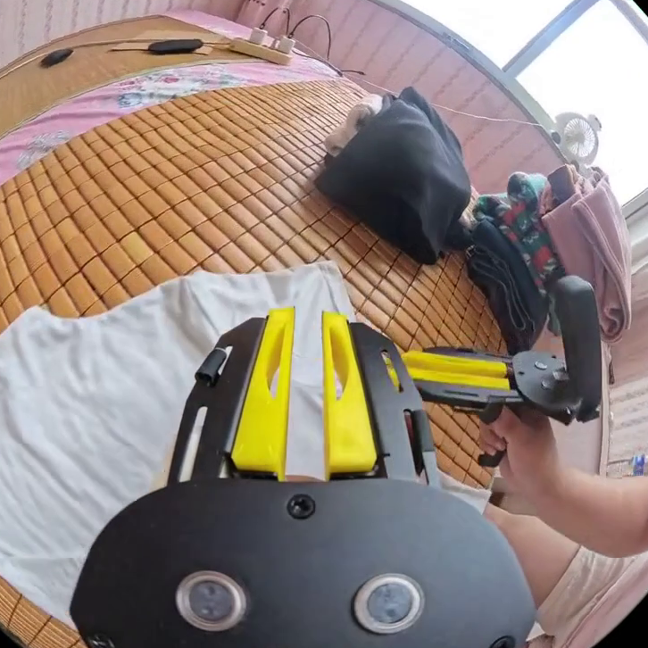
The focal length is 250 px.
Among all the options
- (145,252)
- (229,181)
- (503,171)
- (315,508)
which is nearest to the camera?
(315,508)

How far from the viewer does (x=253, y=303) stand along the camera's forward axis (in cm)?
30.0

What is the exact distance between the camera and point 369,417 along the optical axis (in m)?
0.08

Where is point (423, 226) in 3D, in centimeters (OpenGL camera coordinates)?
(15.8, 15.1, -36.1)

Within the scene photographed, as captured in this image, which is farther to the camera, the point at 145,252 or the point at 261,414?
the point at 145,252

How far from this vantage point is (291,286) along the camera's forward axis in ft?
1.08

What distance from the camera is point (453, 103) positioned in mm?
916

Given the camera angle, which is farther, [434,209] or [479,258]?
[479,258]

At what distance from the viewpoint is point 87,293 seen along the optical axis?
0.21 meters

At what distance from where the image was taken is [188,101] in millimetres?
364

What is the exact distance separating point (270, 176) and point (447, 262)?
1.348ft

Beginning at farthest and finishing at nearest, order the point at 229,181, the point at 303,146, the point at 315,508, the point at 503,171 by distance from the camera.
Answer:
the point at 503,171 > the point at 303,146 > the point at 229,181 > the point at 315,508

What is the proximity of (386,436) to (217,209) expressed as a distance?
0.36 metres

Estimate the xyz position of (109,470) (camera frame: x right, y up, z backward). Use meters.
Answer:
(-0.213, -0.153, -0.171)

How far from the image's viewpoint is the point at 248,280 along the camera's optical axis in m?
0.30

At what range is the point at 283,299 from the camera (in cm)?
31.7

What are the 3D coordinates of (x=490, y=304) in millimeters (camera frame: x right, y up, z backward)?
(372, 38, -492)

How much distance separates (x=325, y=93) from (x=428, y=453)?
95.6 cm

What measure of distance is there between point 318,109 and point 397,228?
1.555 feet

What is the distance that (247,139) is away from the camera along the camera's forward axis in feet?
1.28

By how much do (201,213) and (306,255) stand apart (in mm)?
166

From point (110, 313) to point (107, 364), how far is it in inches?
2.23

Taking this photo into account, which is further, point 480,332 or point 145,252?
point 480,332
